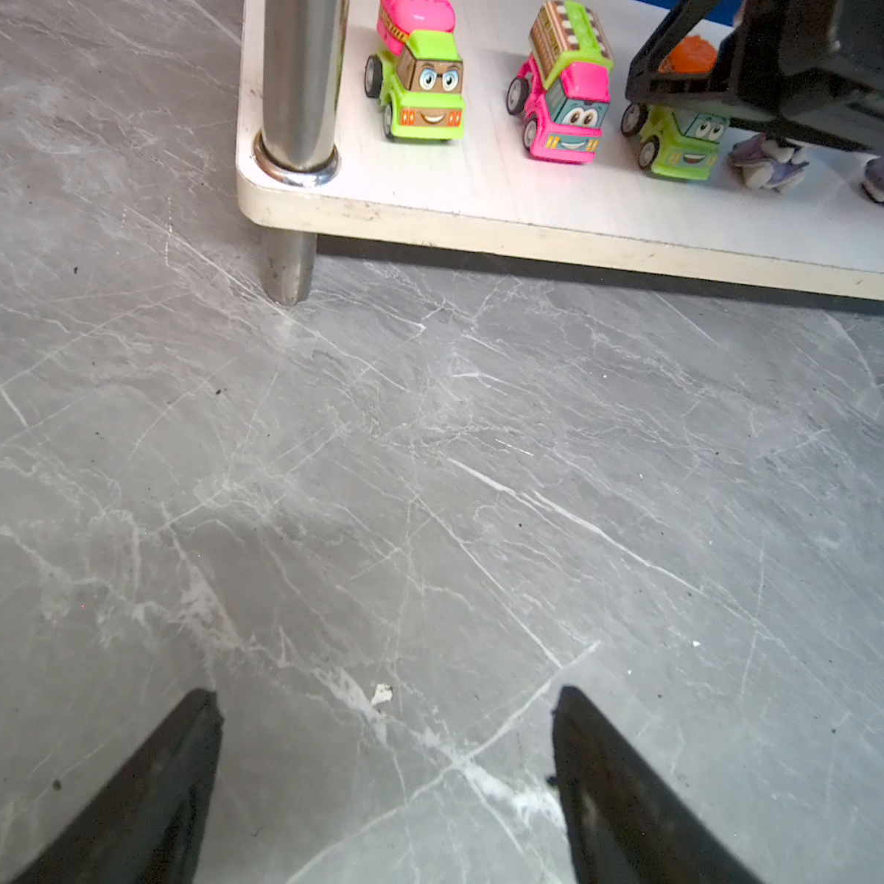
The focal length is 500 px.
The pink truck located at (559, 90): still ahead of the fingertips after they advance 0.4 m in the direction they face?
No
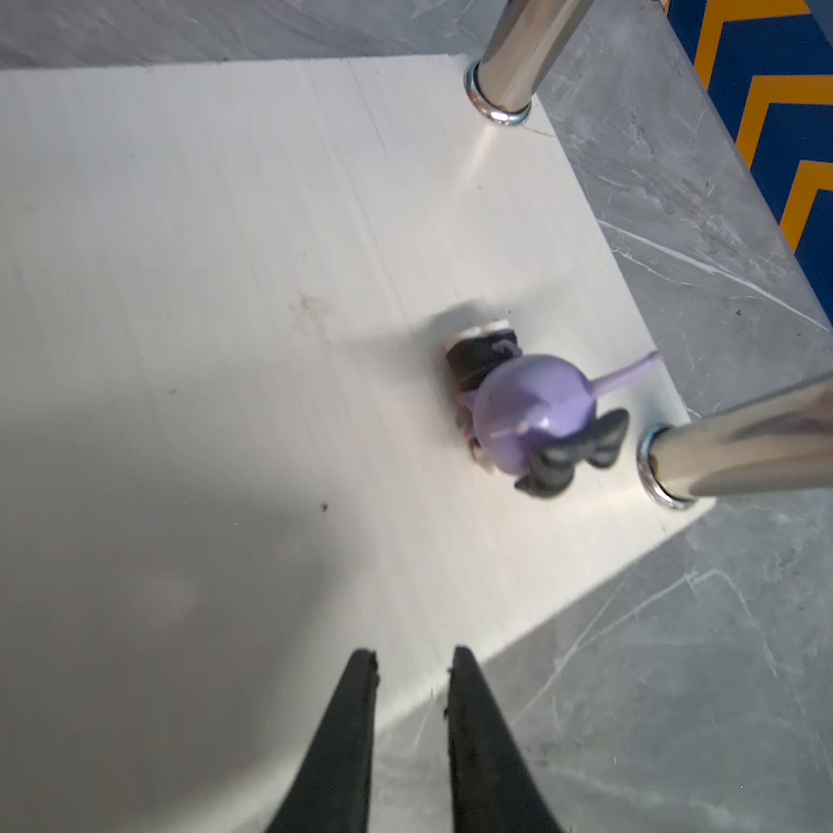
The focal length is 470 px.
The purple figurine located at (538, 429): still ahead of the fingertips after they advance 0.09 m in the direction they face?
No
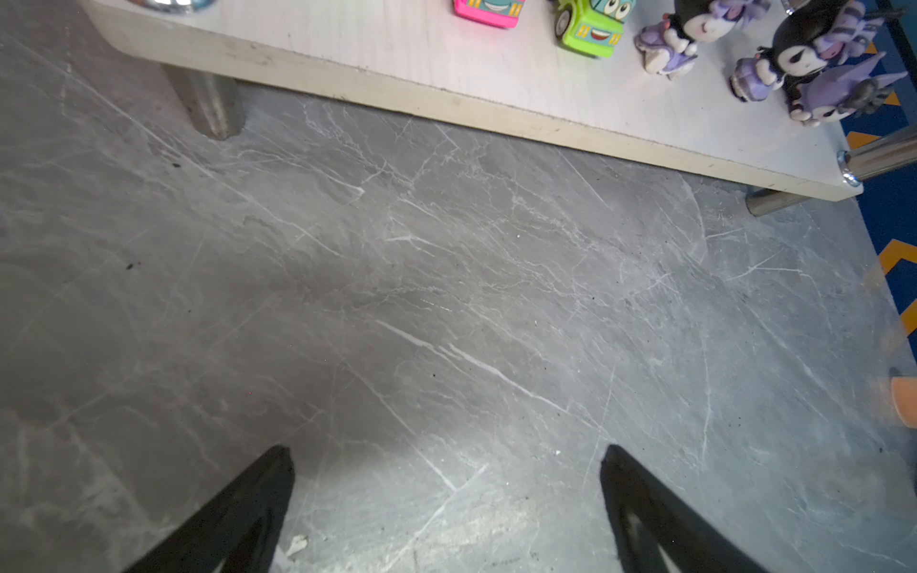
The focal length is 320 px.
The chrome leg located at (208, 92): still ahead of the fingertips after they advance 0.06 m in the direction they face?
Yes
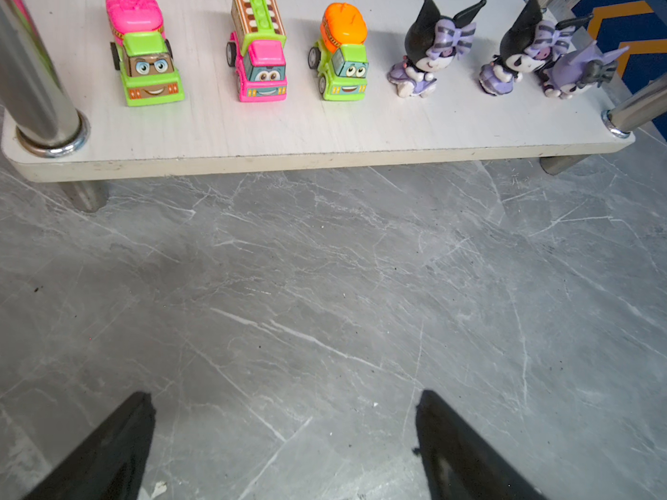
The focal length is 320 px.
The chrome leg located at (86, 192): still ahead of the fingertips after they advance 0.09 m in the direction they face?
Yes
